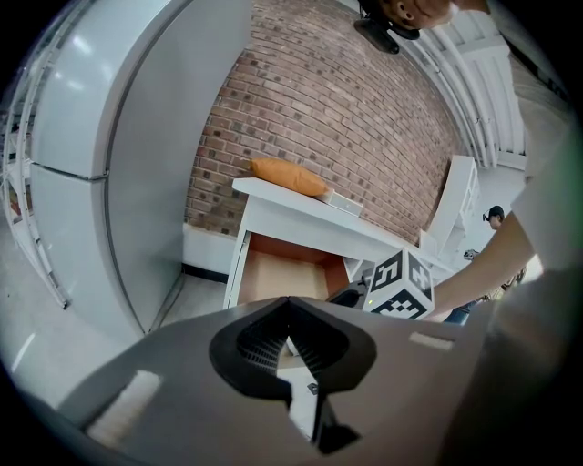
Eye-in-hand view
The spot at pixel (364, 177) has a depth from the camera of 856 mm.
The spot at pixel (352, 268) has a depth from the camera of 369 mm.
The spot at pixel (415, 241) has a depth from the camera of 1302 mm.
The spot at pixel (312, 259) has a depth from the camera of 459 mm.
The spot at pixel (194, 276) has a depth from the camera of 821 mm.
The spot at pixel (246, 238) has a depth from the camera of 298 mm.
